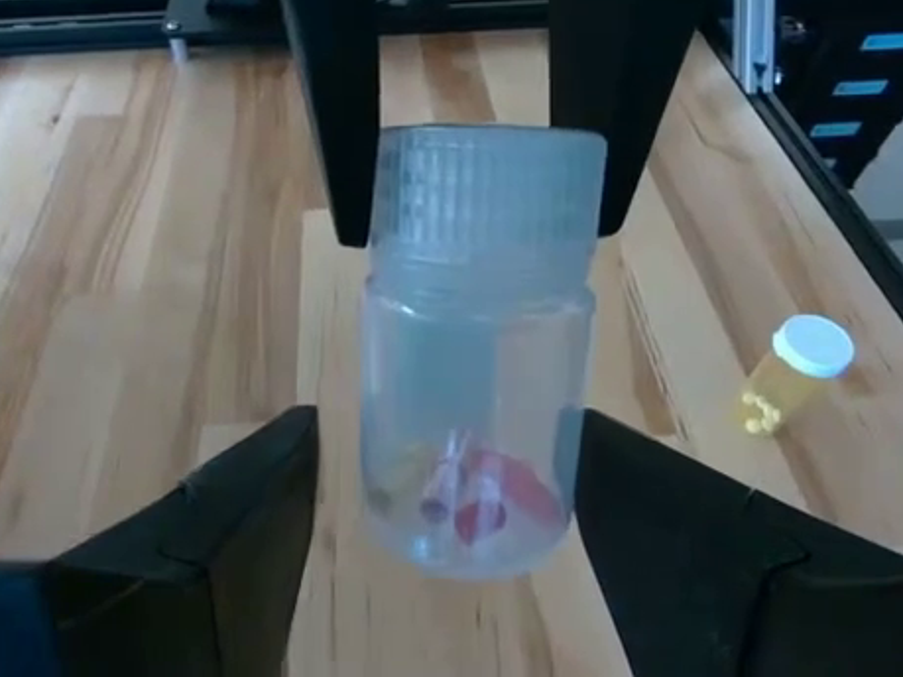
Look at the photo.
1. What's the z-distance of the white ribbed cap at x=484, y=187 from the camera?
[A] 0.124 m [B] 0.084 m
[B]
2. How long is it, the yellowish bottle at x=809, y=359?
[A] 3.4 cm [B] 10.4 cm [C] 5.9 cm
[C]
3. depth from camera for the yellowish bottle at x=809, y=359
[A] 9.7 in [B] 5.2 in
[A]
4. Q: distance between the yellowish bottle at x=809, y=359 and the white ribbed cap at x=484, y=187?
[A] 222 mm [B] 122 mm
[A]
